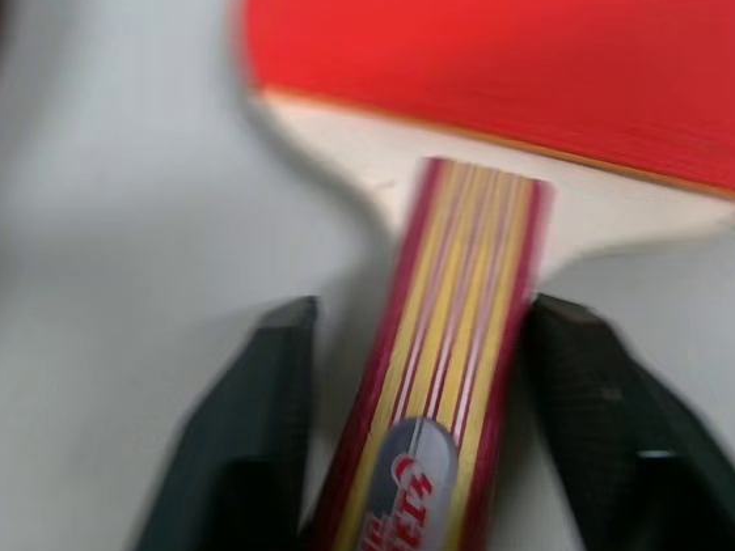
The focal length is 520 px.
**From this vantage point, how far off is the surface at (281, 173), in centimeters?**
About 13.0 cm from the camera.

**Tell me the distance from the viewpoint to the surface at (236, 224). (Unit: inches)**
Depth: 4.9 in.

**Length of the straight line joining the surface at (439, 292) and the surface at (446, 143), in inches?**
About 1.8 in apart.

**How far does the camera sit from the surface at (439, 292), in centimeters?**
Close to 9.1 cm.

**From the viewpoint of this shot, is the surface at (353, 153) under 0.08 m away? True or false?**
False

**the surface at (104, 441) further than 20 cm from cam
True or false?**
False

